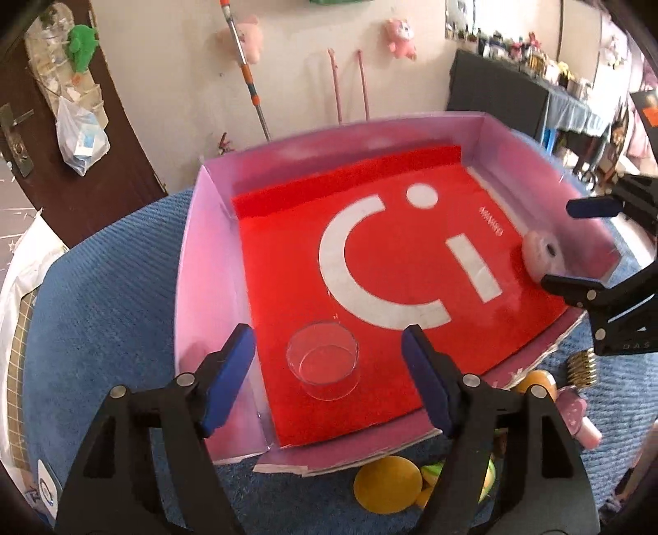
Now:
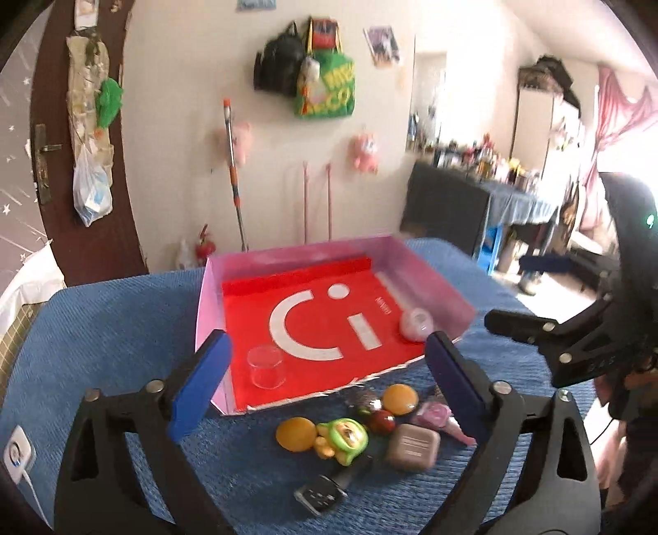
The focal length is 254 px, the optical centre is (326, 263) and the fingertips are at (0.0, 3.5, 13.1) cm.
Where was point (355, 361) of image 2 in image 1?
[472, 328]
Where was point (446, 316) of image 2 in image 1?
[573, 246]
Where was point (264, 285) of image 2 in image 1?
[302, 193]
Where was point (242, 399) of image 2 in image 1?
[286, 425]
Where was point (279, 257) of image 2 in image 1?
[318, 146]
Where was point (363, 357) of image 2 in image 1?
[482, 319]
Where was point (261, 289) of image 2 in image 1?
[299, 200]
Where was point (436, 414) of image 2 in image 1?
[572, 416]
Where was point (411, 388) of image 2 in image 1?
[548, 374]
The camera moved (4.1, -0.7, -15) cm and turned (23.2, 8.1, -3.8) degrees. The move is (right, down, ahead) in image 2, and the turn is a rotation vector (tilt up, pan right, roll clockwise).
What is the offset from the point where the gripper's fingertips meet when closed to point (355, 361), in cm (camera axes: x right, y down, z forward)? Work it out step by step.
In image 1: (472, 328)
Lens distortion: large, but it mostly cancels out here
Corrected for the turn = (472, 328) rotated by (-23.2, -8.1, 3.8) degrees = (444, 458)
Disparity in y = 458 − 361 = 97 px
Pixels from centre = 458 − 263 = 195 px
Depth = (focal length × move down − pixels from centre × move ahead) ÷ disparity = (254 × (-0.7) − 195 × (-15)) ÷ 97 = (-177.8 − (-2925)) ÷ 97 = 2747.2 ÷ 97 = 28.3 cm
Right of the camera ≈ 3.4 cm
Down from the camera ≈ 11.6 cm
Offset = (right, down, depth) − fingertips = (3.4, 11.6, 28.3) − (0.0, 3.5, 13.1) = (3.4, 8.1, 15.2) cm
Is that point where the fingertips would close? no
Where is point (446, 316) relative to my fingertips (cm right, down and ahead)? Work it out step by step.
In image 1: (573, 246)
Lens distortion: too large to triangulate
Estimated depth ≈ 32.2 cm
Right of the camera ≈ 16.8 cm
Down from the camera ≈ 7.4 cm
Offset = (right, down, depth) − fingertips = (16.8, 7.4, 32.2) − (0.0, 3.5, 13.1) = (16.8, 3.9, 19.1) cm
Is that point where the fingertips would close? no
